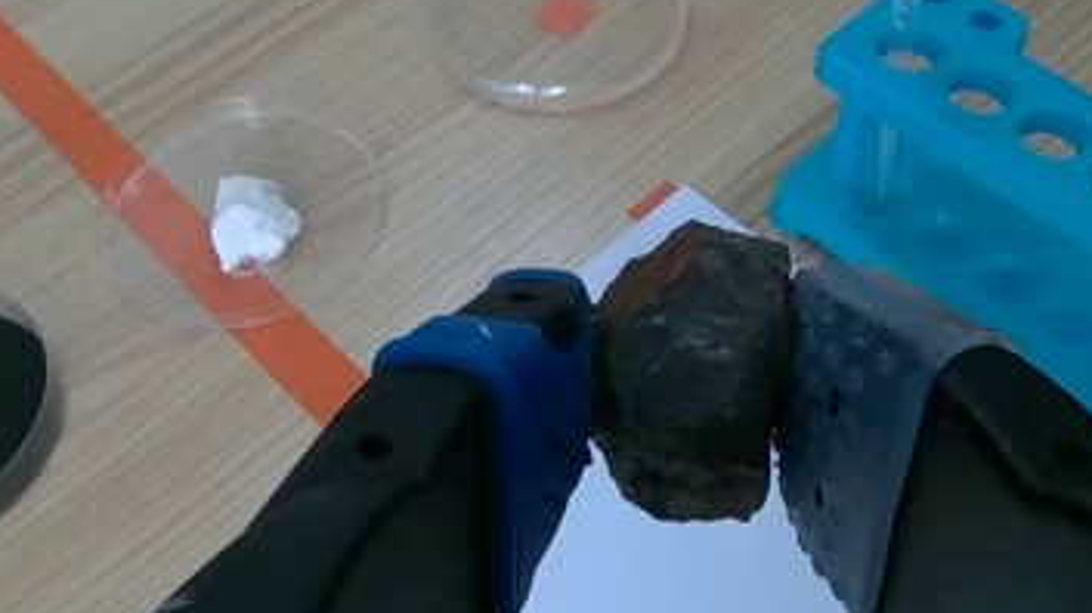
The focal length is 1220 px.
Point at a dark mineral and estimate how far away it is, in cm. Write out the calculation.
Pixel: (691, 379)
Edge pixels: (694, 221), (694, 521)
Span in pixels = 521 - 221 = 300 px
Physical span ≈ 3.5 cm
Distance = focal length × physical span / span in pixels = 1220 × 3.5 / 300 = 14.2 cm
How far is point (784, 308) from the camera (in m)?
0.136
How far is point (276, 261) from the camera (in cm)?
38.7
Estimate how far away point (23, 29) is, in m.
0.460
